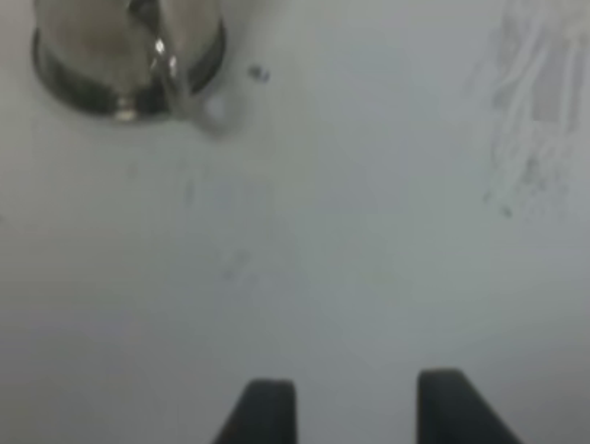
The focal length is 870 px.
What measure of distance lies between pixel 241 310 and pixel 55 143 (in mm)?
123

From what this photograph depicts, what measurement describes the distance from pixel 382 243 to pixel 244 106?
0.323 ft

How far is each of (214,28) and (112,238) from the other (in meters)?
0.110

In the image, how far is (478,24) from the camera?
1.497ft

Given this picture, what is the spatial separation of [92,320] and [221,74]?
14.0 cm

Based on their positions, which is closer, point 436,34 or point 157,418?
point 157,418

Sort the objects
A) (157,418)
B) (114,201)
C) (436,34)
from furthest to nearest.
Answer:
(436,34), (114,201), (157,418)

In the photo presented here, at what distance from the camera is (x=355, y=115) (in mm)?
428

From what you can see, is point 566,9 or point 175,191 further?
point 566,9

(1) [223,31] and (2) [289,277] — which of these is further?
(1) [223,31]

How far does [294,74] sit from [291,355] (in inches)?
5.81

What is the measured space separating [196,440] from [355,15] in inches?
9.16

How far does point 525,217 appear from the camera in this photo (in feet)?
1.321

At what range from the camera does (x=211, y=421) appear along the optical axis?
35.6cm

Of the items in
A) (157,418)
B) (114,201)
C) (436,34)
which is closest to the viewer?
(157,418)

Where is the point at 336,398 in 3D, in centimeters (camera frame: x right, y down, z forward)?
(1.7, 7.2, 36.1)

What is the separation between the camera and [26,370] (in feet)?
1.198

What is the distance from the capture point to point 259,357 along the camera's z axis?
1.211 ft

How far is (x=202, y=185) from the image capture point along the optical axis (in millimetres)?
408

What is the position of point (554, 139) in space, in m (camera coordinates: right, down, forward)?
(0.126, -0.040, 0.424)

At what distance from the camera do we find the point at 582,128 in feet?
1.400

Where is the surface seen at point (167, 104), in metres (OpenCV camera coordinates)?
(-0.061, -0.056, 0.417)

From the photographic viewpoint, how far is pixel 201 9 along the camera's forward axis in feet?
1.291
